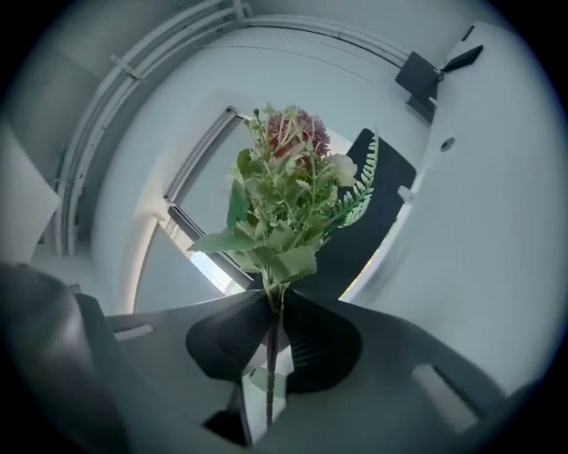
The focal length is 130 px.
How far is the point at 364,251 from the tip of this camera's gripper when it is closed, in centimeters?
33.1

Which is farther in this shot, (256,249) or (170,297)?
(170,297)

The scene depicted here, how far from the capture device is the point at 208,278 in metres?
0.614

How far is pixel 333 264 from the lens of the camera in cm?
34.5

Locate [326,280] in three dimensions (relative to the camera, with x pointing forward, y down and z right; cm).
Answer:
(34.7, 15.8, 12.5)

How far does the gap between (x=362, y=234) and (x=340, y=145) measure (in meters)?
0.363

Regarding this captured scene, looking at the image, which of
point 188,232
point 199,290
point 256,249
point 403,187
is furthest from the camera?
point 188,232

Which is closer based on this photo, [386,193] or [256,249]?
[256,249]

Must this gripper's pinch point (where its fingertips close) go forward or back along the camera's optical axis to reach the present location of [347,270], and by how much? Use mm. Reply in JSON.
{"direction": "forward", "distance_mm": 234}

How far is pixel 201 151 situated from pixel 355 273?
954 mm

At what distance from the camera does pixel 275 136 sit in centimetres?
8.7

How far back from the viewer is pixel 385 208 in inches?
12.85

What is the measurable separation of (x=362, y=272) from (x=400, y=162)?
364 millimetres

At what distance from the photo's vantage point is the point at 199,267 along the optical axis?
635mm

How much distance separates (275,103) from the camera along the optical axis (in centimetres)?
45.4

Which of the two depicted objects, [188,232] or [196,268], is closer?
[196,268]

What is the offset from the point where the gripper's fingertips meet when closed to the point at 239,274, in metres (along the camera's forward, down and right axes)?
(0.584, 0.223, -0.224)

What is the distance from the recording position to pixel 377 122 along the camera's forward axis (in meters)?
0.410

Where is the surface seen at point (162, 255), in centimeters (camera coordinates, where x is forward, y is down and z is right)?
(65.5, 19.6, -73.1)

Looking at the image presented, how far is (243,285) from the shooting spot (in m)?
0.685

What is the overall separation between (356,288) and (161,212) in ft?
3.656

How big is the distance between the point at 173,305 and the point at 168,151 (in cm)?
92.0

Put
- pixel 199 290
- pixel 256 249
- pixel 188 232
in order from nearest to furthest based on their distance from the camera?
pixel 256 249 → pixel 199 290 → pixel 188 232

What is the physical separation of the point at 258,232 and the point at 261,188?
0.031 metres

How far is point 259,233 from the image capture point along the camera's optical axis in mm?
93

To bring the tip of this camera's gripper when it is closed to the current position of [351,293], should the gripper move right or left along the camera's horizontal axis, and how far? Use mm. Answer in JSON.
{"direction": "right", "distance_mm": 211}

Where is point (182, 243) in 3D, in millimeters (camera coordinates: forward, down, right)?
(683, 114, -585)
